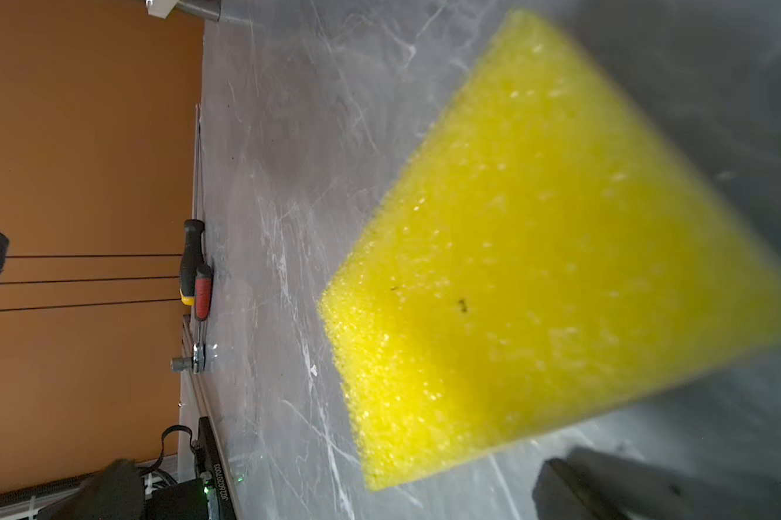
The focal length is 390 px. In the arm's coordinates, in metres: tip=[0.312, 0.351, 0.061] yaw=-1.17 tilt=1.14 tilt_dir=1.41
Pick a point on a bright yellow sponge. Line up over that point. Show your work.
Bright yellow sponge: pixel (553, 276)
Going straight down, the gripper lands at: (421, 455)
Error right in the image ≈ 0.039 m
Error up in the image ≈ 0.045 m
Image right, in the arm's axes = (cos(yaw), sin(yaw)) = (cos(-1.17), sin(-1.17)) = (0.390, -0.921)
Image up, in the arm's axes = (-sin(yaw), cos(yaw)) = (0.921, 0.390)
Move = error right × image right + error up × image up = 0.039 × (0.390, -0.921) + 0.045 × (0.921, 0.390) = (0.057, -0.018) m
Target = tip + move = (0.312, 0.351) + (0.057, -0.018) = (0.369, 0.333) m
Length of the move = √(0.057² + (-0.018)²) = 0.060 m
Lined up before the move (within 0.02 m)? 0.060 ≥ 0.02, so no
